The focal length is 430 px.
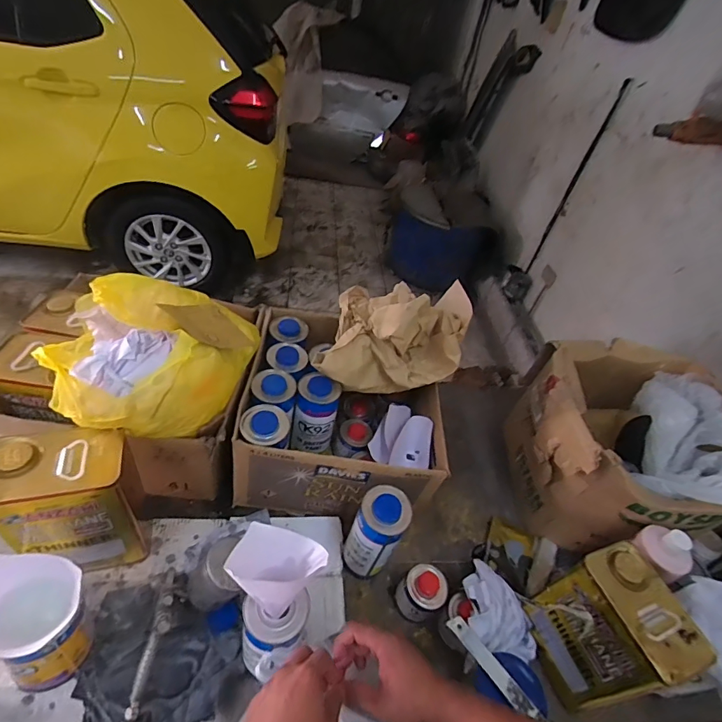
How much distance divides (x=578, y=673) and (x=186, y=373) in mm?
769

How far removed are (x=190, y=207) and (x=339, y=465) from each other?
1.692 meters

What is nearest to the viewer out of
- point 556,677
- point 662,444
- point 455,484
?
point 556,677

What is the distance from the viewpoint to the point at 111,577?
70.3cm

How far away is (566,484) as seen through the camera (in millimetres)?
814

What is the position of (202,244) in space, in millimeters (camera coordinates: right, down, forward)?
(-767, -567, 2069)

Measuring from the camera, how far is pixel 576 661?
0.676m

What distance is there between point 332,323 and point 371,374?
0.176 meters

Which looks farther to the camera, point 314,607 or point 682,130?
point 682,130

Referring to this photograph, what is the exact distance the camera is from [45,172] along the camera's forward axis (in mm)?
1809

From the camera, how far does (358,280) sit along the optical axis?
106.67 inches

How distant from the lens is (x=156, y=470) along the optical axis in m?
0.759

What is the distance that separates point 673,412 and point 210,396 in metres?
0.852

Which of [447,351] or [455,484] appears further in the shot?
[455,484]

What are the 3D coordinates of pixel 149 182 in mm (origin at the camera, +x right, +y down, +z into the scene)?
(-929, -786, 1878)

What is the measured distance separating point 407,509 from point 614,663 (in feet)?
1.147

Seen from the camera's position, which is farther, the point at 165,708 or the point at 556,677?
the point at 556,677

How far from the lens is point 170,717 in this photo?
0.594m

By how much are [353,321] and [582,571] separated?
22.58 inches

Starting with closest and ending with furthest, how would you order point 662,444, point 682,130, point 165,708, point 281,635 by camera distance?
point 281,635 → point 165,708 → point 662,444 → point 682,130

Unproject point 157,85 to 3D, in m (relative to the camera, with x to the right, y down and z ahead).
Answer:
(-0.796, -1.077, 1.668)

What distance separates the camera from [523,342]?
93.21 inches

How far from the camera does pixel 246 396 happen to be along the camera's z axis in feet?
2.563
